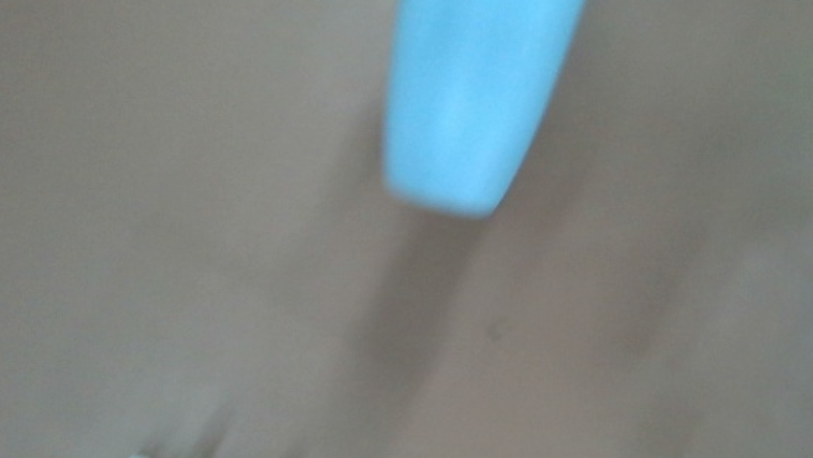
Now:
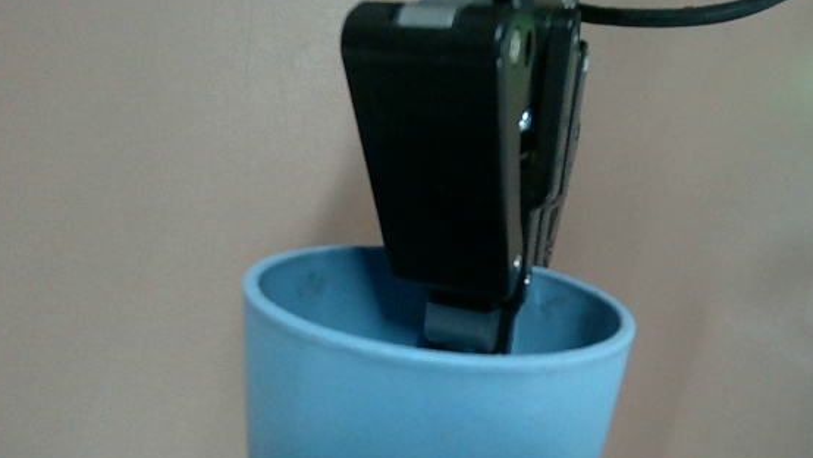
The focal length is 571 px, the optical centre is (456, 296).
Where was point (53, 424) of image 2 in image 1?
[215, 215]
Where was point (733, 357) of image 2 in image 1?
[728, 268]
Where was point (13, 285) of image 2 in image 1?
[204, 113]
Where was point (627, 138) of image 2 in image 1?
[667, 75]
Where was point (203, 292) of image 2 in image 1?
[328, 141]
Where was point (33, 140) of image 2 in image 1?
[230, 13]
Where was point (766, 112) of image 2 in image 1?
[793, 70]
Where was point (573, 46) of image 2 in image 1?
moved
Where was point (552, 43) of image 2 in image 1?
moved
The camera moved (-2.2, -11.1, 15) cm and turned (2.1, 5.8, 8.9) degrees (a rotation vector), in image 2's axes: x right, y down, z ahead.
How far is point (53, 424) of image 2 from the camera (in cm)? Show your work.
In image 1: (215, 215)
Lens distortion: small
Corrected for the turn = (215, 215) rotated by (-2.1, -5.8, -8.9) degrees = (136, 277)
Shift in y = 277 - 424 = -147 px
Pixels from centre = 277 - 296 = -19 px
Depth = (focal length · move down - pixels from centre · move ahead) / shift = (571 · (-11.1) - (-19) · 15) / (-147) = (-6338.1 - (-285)) / (-147) = -6053.1 / (-147) = 41.2 cm
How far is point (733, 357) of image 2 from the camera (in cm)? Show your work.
In image 1: (728, 268)
Lens distortion: small
Corrected for the turn = (728, 268) rotated by (-2.1, -5.8, -8.9) degrees = (654, 254)
Shift in y = 254 - 357 = -103 px
Pixels from centre = 254 - 296 = -42 px
Depth = (focal length · move down - pixels from centre · move ahead) / shift = (571 · (-11.1) - (-42) · 15) / (-103) = (-6338.1 - (-630)) / (-103) = -5708.1 / (-103) = 55.4 cm
